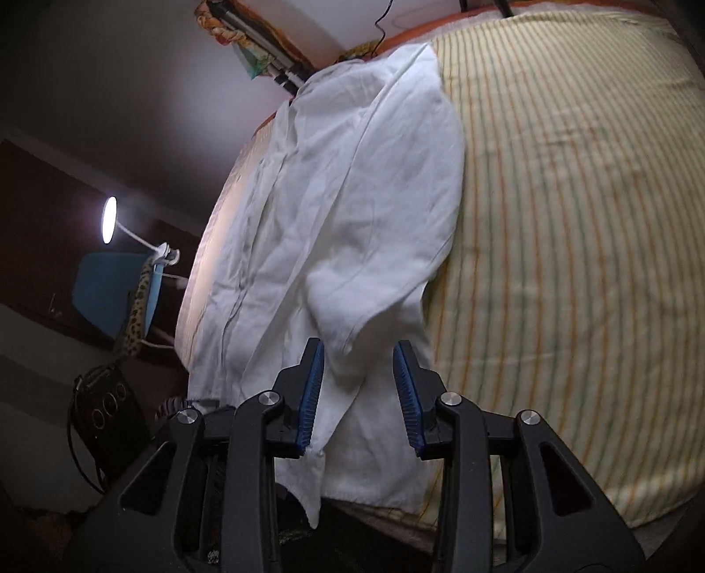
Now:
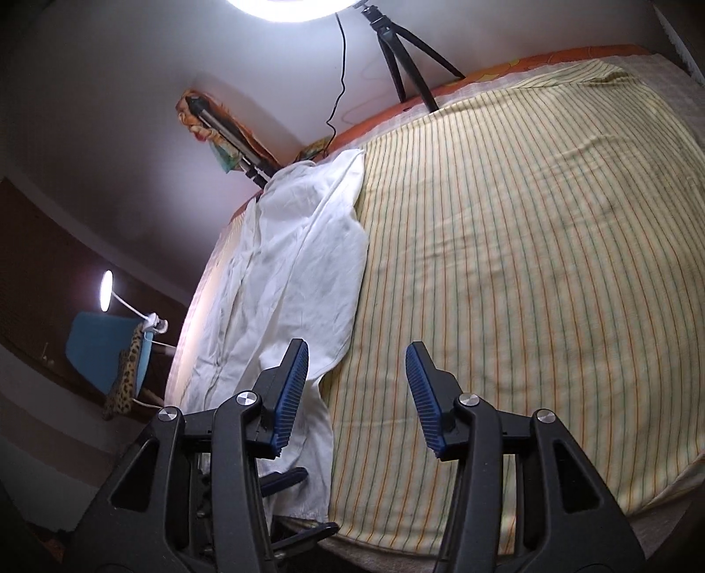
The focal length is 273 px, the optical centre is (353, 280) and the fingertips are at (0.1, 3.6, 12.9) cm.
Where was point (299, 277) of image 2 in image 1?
[367, 161]
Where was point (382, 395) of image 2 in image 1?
[519, 316]
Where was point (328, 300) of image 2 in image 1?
[416, 185]
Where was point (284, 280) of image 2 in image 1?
[342, 169]
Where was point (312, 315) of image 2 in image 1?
[391, 206]
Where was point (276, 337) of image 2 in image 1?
[333, 239]
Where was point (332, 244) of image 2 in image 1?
[417, 118]
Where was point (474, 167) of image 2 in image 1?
[578, 68]
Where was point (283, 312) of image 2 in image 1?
[343, 205]
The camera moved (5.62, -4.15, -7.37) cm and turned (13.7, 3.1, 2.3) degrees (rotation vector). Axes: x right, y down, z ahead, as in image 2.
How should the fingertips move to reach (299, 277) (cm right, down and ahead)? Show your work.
In image 1: (367, 161)
Lens distortion: small
With the camera's turn undone = (367, 161) rotated by (-13.7, -3.1, -2.3) degrees = (348, 233)
Parallax in x = 348 - 299 = 49 px
Pixels from centre = 348 - 353 = -5 px
Depth = (focal length * move right - pixels from centre * move ahead) / parallax = (273 * 5.62 - (-5) * (-7.37)) / 49 = (1534.26 - 36.85) / 49 = 1497.41 / 49 = 30.6 cm
Right of the camera = (x - centre x) * depth / focal length = (299 - 353) * 30.6 / 273 = -6.1 cm
Down from the camera = (y - centre y) * depth / focal length = (277 - 280) * 30.6 / 273 = -0.3 cm
From the fingertips = (right, down, depth) - fingertips = (-6.1, -0.3, 30.6) - (0.1, 3.6, 12.9) = (-6.2, -3.9, 17.7) cm
Would closing now pinch that exact spot? no
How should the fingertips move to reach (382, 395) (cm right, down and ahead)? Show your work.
In image 1: (519, 316)
Lens distortion: too large to triangulate
Depth ~ 18.7 cm
Right of the camera ~ 2.2 cm
Down from the camera ~ 8.4 cm
From the fingertips = (right, down, depth) - fingertips = (2.2, 8.4, 18.7) - (0.1, 3.6, 12.9) = (2.1, 4.8, 5.8) cm
Would closing now pinch that exact spot? no
